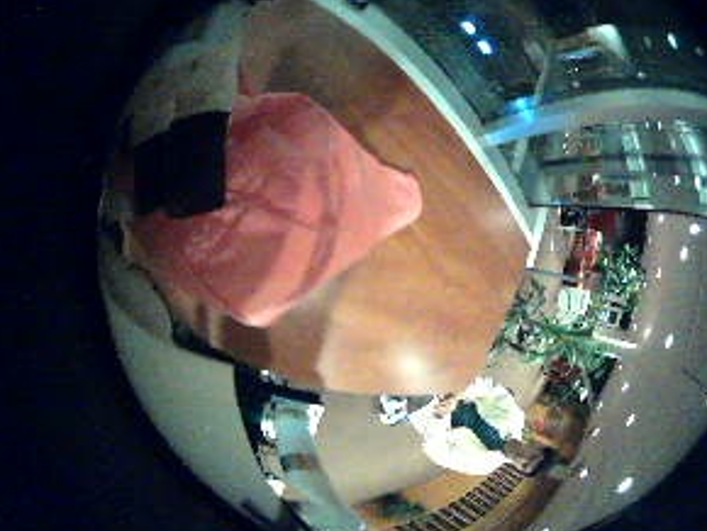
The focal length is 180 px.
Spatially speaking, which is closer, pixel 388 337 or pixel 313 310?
pixel 313 310

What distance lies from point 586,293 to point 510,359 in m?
2.578

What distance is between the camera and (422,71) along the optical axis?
0.463 metres

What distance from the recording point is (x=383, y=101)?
0.252 metres

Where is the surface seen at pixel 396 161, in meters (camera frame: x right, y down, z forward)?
(0.065, -0.184, 0.289)

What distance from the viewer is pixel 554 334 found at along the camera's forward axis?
1.428 feet

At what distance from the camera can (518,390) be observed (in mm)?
2530

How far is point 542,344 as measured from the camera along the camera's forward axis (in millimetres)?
695

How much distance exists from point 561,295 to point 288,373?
4891mm

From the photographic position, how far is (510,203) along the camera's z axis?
70.8cm

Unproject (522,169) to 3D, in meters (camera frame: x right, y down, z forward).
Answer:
(0.934, -0.550, 0.639)

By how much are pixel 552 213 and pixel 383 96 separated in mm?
3745

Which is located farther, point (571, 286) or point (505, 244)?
point (571, 286)

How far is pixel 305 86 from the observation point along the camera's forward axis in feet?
0.727

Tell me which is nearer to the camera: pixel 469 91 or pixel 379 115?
pixel 379 115

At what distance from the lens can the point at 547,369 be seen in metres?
2.636

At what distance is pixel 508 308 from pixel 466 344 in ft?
0.745

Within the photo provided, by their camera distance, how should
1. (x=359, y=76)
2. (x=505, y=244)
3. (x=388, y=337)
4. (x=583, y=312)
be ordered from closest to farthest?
(x=359, y=76), (x=388, y=337), (x=505, y=244), (x=583, y=312)

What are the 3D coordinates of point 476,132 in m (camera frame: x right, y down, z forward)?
(0.538, -0.640, 0.585)

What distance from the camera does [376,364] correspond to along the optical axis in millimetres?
375

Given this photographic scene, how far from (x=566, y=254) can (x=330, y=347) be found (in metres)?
5.059

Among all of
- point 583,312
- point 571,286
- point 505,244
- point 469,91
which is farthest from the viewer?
point 571,286

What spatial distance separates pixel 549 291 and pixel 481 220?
147.51 inches
